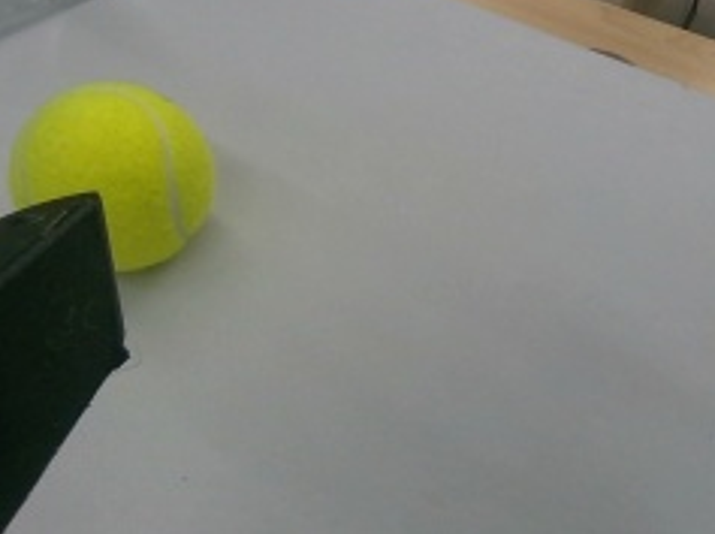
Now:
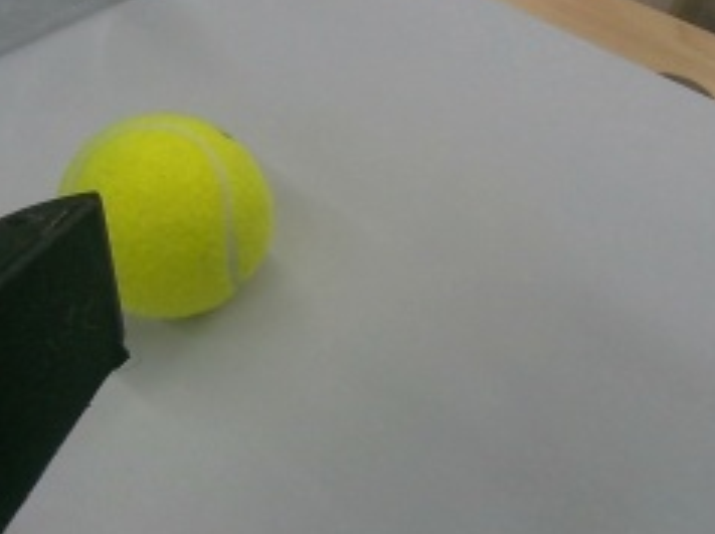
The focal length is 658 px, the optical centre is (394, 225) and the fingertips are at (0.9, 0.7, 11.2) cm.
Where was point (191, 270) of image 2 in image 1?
[137, 216]
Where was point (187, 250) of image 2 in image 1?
[132, 197]
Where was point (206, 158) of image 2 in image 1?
[147, 115]
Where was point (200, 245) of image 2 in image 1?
[144, 193]
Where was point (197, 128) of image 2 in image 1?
[139, 91]
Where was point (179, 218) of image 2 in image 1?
[123, 167]
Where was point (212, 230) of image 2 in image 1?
[155, 179]
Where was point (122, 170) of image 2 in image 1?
[68, 127]
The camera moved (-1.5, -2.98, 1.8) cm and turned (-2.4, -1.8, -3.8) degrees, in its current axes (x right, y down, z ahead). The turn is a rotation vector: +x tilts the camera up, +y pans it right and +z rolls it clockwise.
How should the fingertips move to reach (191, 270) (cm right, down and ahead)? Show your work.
Match in image 1: (137, 216)
Lens distortion: small
Without the rotation = (137, 216) rotated by (2.4, 1.8, 3.8) degrees = (162, 173)
Parallax in y = 173 - 270 = -97 px
Pixels from centre = 173 - 225 = -52 px
Depth = (focal length * move down - pixels from centre * move ahead) / parallax = (658 * (-2.98) - (-52) * 1.8) / (-97) = (-1960.84 - (-93.6)) / (-97) = -1867.24 / (-97) = 19.2 cm
Right of the camera = (x - centre x) * depth / focal length = (191 - 394) * 19.2 / 658 = -5.9 cm
Down from the camera = (y - centre y) * depth / focal length = (270 - 225) * 19.2 / 658 = 1.3 cm
Offset = (right, down, depth) - fingertips = (-5.9, 1.3, 19.2) - (0.9, 0.7, 11.2) = (-6.8, 0.6, 8.0) cm
Between the fingers? no
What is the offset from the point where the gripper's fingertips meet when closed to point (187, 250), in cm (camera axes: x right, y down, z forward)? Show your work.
Match in image 1: (132, 197)
Lens distortion: small
Without the rotation = (132, 197) rotated by (2.4, 1.8, 3.8) degrees = (158, 153)
Parallax in y = 153 - 250 = -97 px
Pixels from centre = 153 - 225 = -72 px
Depth = (focal length * move down - pixels from centre * move ahead) / parallax = (658 * (-2.98) - (-72) * 1.8) / (-97) = (-1960.84 - (-129.6)) / (-97) = -1831.24 / (-97) = 18.9 cm
Right of the camera = (x - centre x) * depth / focal length = (187 - 394) * 18.9 / 658 = -5.9 cm
Down from the camera = (y - centre y) * depth / focal length = (250 - 225) * 18.9 / 658 = 0.7 cm
Offset = (right, down, depth) - fingertips = (-5.9, 0.7, 18.9) - (0.9, 0.7, 11.2) = (-6.8, 0.0, 7.7) cm
Between the fingers? no
